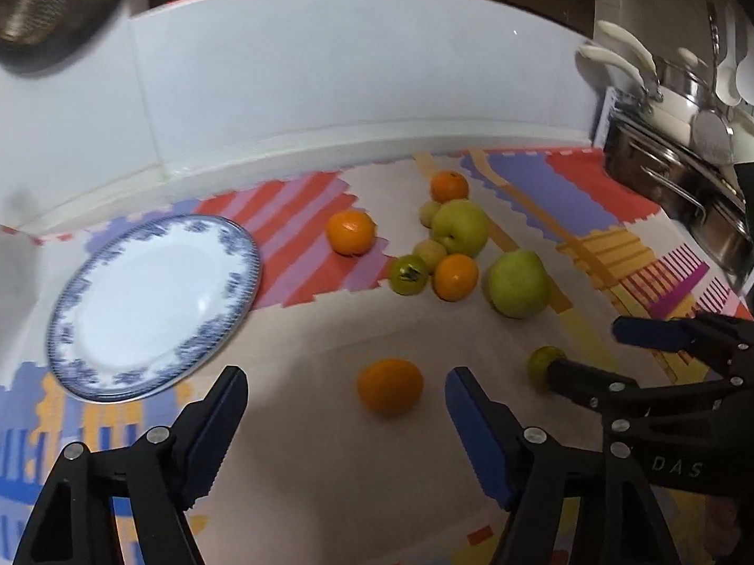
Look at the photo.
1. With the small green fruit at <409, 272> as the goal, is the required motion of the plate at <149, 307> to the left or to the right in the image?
Right
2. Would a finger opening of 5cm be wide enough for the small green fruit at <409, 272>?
Yes
